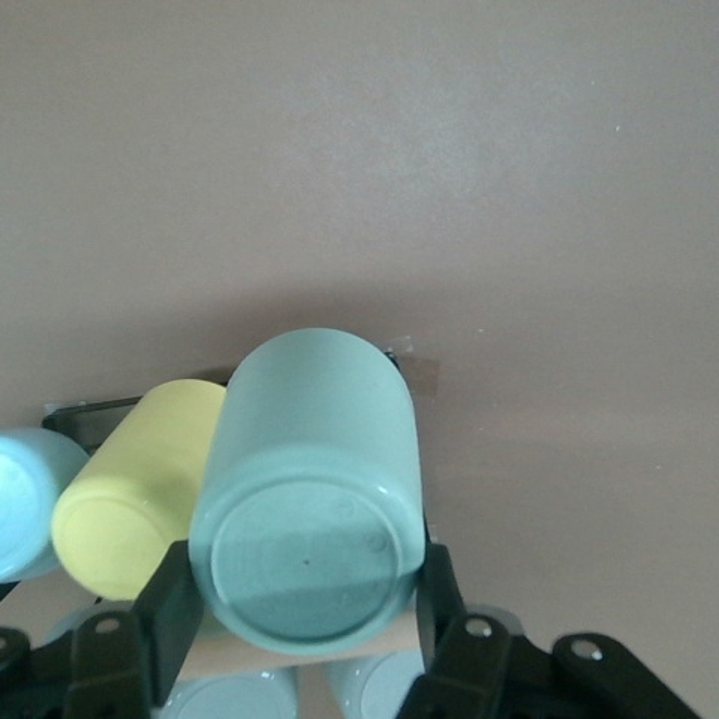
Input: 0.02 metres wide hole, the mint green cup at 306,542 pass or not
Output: No.
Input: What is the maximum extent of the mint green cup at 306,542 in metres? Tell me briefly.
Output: close to 0.098 metres
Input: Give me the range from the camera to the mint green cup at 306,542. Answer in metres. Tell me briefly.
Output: I'd say 0.136 metres.
